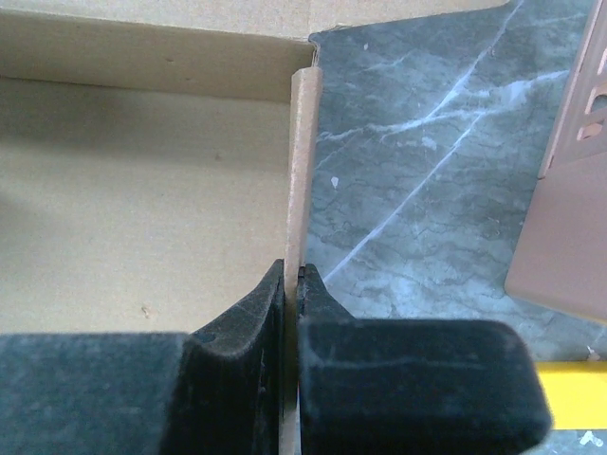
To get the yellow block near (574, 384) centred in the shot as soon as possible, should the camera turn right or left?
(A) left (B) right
B
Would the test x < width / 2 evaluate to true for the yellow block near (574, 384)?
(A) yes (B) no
B
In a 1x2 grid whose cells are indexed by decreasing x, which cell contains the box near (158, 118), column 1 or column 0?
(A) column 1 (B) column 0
A
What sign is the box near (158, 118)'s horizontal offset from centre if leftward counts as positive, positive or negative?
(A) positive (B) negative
A
